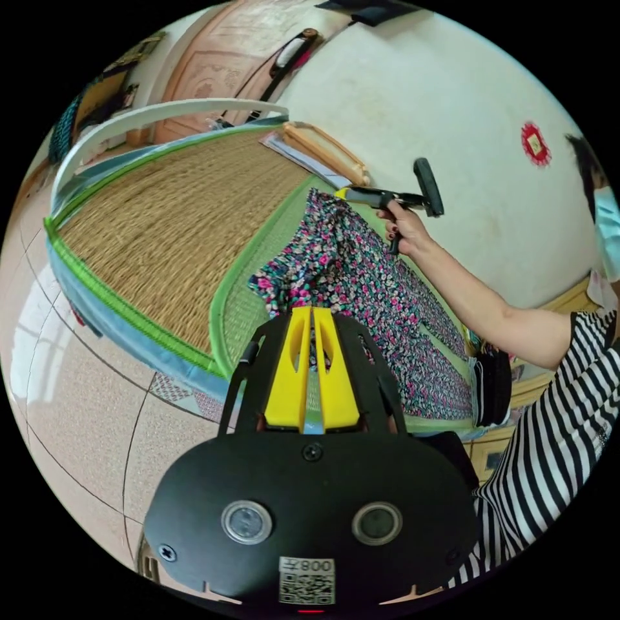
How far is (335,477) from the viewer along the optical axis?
0.040 meters

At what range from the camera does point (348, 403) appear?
0.221ft

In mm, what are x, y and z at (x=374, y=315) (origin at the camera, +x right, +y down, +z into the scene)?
(125, -1, 360)

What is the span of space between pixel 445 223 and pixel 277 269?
108.2cm

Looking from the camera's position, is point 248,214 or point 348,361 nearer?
point 348,361

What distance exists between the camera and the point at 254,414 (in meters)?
0.062

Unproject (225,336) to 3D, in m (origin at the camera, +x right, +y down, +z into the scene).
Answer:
(-0.095, 0.023, 0.186)

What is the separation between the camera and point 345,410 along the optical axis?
0.214 ft

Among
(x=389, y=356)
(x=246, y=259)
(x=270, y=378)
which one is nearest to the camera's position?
(x=270, y=378)

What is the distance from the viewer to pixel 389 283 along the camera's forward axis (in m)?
0.424

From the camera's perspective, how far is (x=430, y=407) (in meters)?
0.377

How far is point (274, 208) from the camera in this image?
312mm

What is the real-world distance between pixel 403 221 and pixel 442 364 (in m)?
0.485

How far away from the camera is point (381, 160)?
0.651 metres

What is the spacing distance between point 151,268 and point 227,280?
0.096 metres

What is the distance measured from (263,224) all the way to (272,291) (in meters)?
0.137

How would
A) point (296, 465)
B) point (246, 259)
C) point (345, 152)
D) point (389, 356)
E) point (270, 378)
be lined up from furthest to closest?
point (345, 152) > point (389, 356) > point (246, 259) > point (270, 378) > point (296, 465)

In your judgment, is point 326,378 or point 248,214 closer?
point 326,378

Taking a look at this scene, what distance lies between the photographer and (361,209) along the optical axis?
1.875 ft

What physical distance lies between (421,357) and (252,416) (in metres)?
0.485

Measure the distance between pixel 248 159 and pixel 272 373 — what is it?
49.6 centimetres

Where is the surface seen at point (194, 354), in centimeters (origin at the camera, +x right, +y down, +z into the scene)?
(-12.7, 4.1, 16.9)

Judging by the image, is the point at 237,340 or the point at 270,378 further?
the point at 237,340
